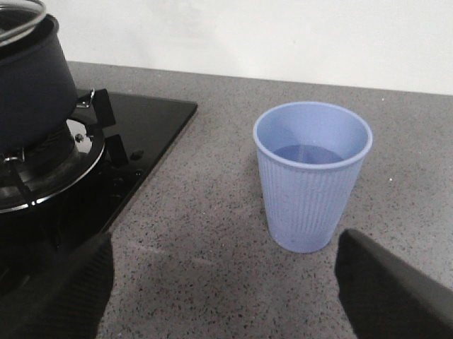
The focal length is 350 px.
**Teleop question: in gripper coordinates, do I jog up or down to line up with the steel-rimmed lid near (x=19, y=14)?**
To aim directly at the steel-rimmed lid near (x=19, y=14), the end effector must shift, in its own frame, up.

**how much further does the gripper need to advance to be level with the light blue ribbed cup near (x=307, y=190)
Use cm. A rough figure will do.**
Around 11 centimetres forward.

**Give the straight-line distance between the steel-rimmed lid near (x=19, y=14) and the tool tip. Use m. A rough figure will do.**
Estimated at 0.37 metres.

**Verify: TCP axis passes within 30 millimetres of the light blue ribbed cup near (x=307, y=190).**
nope

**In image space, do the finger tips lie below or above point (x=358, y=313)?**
In the photo, the finger tips are above point (x=358, y=313).

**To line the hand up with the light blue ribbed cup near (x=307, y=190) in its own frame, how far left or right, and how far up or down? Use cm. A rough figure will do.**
The gripper should go 5 centimetres right and 3 centimetres down.

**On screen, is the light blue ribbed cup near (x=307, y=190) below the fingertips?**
Nope.

